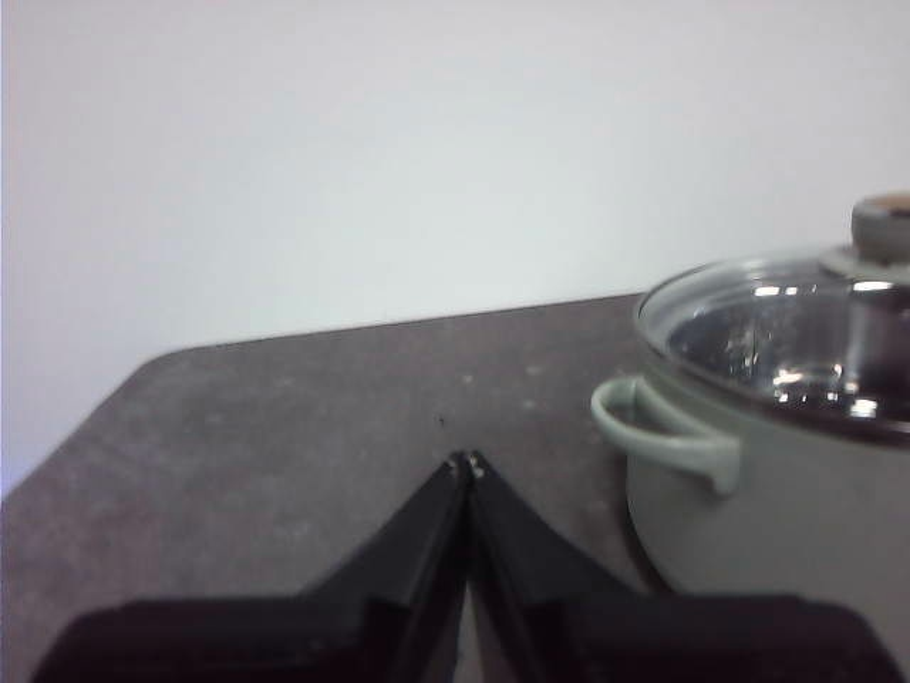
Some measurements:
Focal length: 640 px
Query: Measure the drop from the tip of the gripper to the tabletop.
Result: 7.3 inches
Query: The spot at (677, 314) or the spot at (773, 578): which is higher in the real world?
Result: the spot at (677, 314)
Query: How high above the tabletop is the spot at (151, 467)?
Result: 0.0 inches
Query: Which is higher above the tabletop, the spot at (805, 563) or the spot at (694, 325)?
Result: the spot at (694, 325)
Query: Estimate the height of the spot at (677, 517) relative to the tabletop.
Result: 2.7 inches
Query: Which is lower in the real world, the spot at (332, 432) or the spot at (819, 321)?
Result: the spot at (332, 432)
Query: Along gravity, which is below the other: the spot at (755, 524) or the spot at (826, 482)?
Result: the spot at (755, 524)
